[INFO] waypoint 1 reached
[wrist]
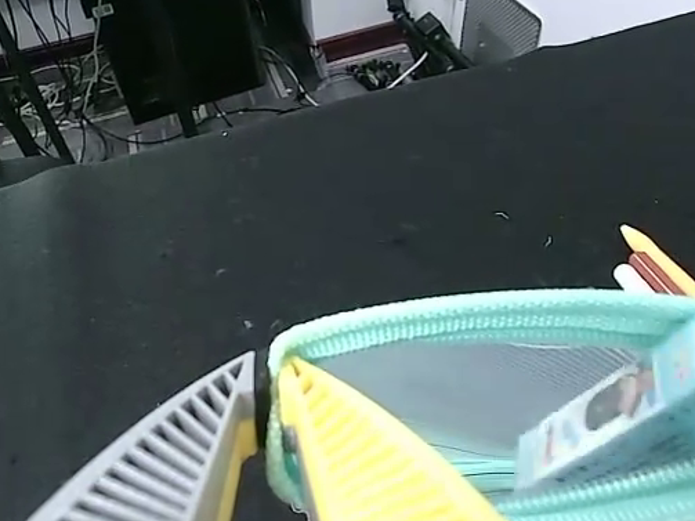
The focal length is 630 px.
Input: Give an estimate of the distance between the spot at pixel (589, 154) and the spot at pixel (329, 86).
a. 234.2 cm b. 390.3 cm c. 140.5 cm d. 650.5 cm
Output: c.
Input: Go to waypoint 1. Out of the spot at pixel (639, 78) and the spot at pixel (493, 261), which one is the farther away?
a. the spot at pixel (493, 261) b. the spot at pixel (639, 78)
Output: b.
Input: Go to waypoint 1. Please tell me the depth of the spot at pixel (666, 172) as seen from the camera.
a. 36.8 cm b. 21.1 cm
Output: a.
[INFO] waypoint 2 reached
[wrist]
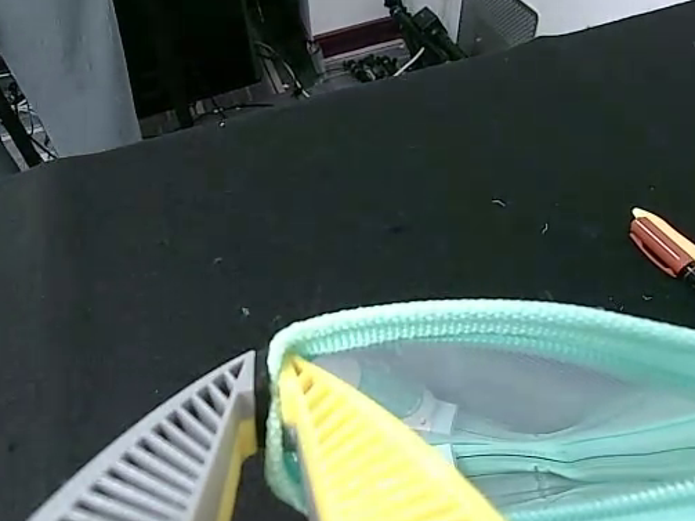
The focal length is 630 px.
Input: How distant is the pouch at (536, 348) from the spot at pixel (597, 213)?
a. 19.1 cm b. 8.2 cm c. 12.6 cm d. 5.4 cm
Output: a.
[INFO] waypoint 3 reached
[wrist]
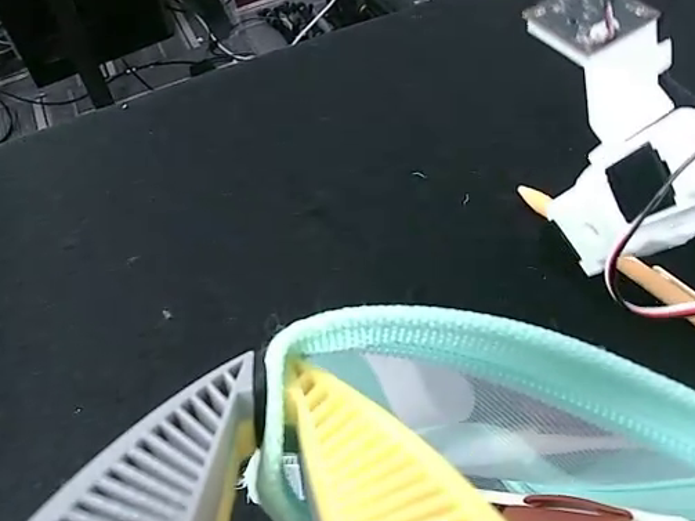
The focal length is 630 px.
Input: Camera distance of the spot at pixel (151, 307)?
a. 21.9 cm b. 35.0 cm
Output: b.
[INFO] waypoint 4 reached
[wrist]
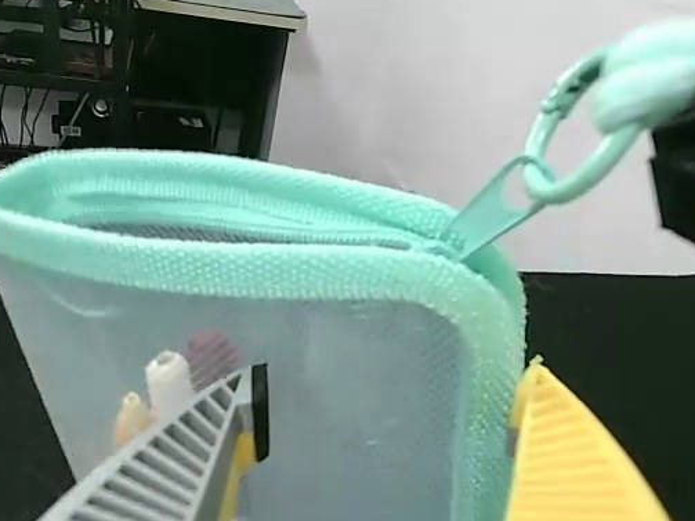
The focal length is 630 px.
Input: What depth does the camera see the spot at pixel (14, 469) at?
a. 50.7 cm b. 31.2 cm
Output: b.
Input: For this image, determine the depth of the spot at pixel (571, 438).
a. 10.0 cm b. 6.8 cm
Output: a.
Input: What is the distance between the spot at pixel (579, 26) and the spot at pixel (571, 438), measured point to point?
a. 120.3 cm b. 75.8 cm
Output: a.
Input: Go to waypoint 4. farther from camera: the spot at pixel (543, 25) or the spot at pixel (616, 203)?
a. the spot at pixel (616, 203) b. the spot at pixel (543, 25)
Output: b.
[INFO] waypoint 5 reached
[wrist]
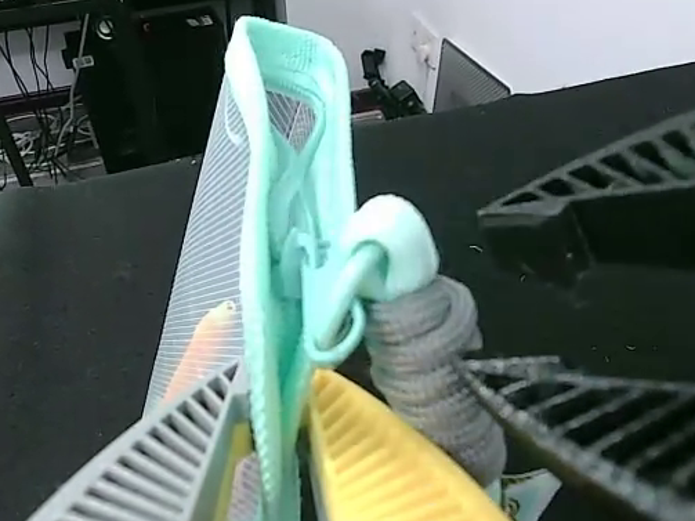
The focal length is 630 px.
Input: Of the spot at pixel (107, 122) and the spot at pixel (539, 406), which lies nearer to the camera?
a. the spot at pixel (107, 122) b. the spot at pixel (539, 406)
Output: b.
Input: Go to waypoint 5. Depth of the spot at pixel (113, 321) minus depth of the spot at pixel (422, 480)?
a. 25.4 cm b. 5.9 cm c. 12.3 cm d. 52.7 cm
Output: a.
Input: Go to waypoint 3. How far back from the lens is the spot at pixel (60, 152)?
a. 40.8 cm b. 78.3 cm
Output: a.
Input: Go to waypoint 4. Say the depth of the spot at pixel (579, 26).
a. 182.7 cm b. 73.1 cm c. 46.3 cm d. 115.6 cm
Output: d.
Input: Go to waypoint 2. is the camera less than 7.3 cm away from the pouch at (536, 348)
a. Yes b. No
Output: b.
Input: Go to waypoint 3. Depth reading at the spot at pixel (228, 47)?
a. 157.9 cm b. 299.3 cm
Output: a.
